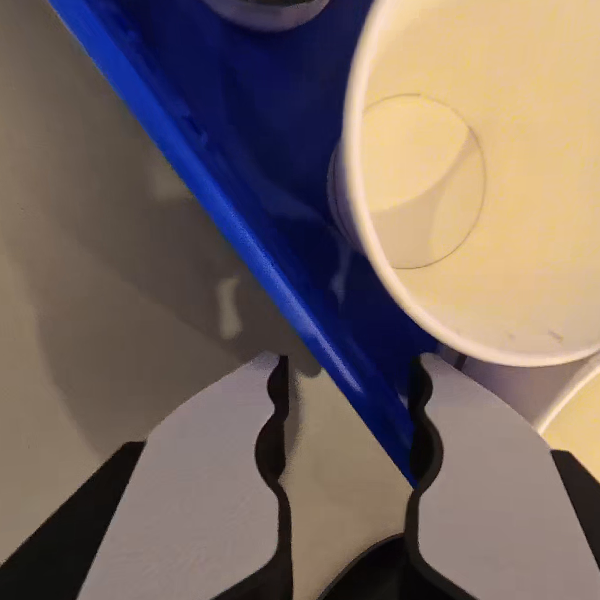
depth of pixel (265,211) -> 201 millimeters
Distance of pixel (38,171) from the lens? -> 197 millimeters
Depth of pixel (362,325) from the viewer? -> 209 millimeters
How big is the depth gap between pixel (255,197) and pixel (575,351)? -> 95 millimeters
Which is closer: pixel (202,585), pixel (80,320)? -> pixel (202,585)
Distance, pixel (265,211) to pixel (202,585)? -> 154 millimeters
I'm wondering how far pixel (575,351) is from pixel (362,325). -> 110 millimeters
